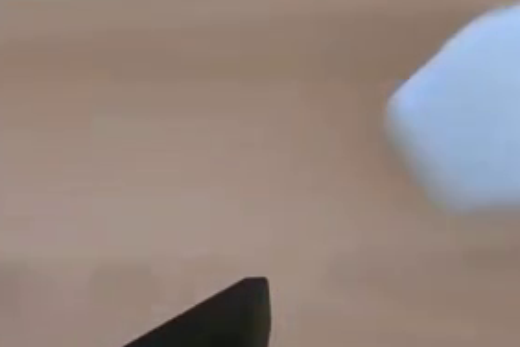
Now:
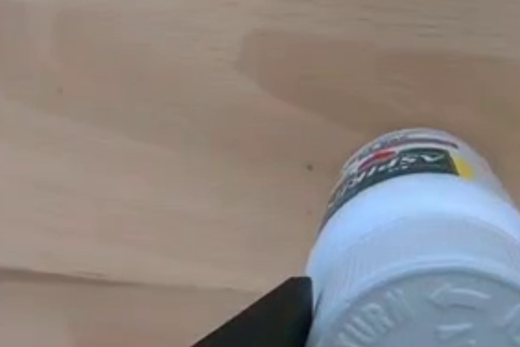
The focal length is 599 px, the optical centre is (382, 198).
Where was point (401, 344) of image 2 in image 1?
out of view
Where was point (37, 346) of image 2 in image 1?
out of view
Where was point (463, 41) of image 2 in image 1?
[500, 228]
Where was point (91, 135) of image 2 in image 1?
hidden
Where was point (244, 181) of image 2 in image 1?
out of view
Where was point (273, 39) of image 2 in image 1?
[351, 248]
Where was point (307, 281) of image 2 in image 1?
on the gripper
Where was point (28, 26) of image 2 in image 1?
[169, 264]
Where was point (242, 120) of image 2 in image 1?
[335, 311]
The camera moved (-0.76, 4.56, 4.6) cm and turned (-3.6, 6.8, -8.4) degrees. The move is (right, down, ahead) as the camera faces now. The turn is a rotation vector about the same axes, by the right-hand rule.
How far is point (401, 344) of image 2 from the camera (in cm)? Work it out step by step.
In image 1: out of view, so can't triangulate
Depth by eye ≈ 8.5 cm
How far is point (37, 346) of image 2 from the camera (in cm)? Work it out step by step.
In image 1: out of view, so can't triangulate
Depth by eye ≈ 35.3 cm
